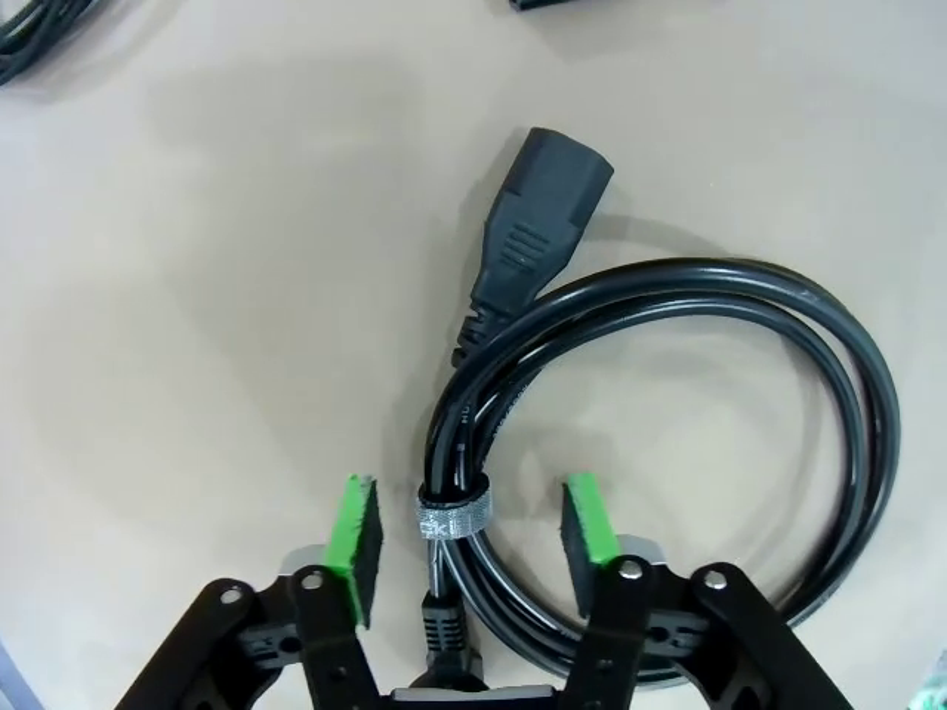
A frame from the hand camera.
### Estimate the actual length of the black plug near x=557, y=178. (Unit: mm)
It measures roughly 55 mm.

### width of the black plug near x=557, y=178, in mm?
I'd put it at 19 mm.

